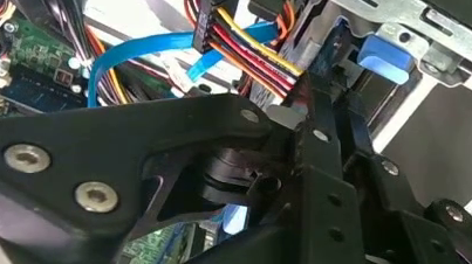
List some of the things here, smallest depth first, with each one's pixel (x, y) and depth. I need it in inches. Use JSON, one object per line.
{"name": "blue plastic latch", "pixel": [377, 55], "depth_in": 5.6}
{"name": "blue flat cable", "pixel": [130, 49], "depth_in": 6.7}
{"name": "green circuit board", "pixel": [33, 48], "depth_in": 11.7}

